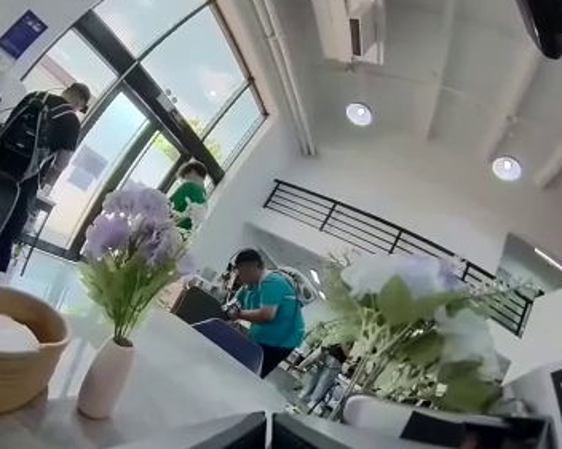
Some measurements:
(1) Depth of pixel (256, 79) from the viewer? Reply in plain English.
Solution: It's 4.66 m away.
(2) Depth of pixel (146, 422) from the viewer? Reply in plain English.
Solution: It's 0.26 m away.
(3) Depth of pixel (286, 242) from the viewer? Reply in plain English.
Solution: It's 5.27 m away.
(4) Depth of pixel (299, 162) from the viewer? Reply in plain English.
Solution: It's 6.04 m away.
(5) Depth of pixel (364, 122) from the viewer? Reply in plain English.
Solution: It's 4.86 m away.
